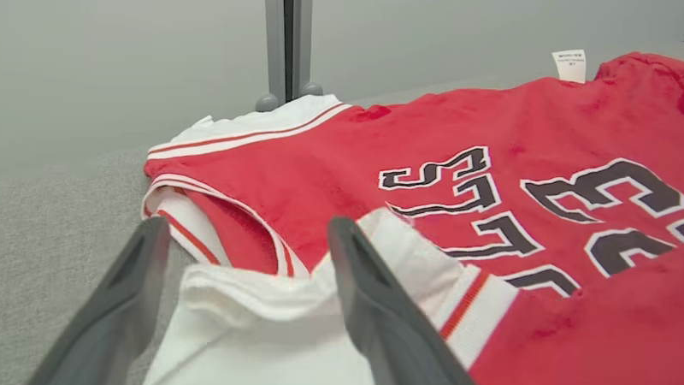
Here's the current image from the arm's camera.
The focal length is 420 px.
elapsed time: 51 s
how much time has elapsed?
51 seconds

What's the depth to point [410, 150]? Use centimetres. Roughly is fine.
29 cm

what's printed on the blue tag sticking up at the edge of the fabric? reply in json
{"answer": "the tag is white, not blue, and its small print is too tiny to read"}

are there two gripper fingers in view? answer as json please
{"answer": "yes"}

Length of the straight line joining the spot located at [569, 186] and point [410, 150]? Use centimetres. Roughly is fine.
9 cm

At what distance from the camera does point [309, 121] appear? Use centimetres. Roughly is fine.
33 cm

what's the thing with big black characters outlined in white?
a sports jersey

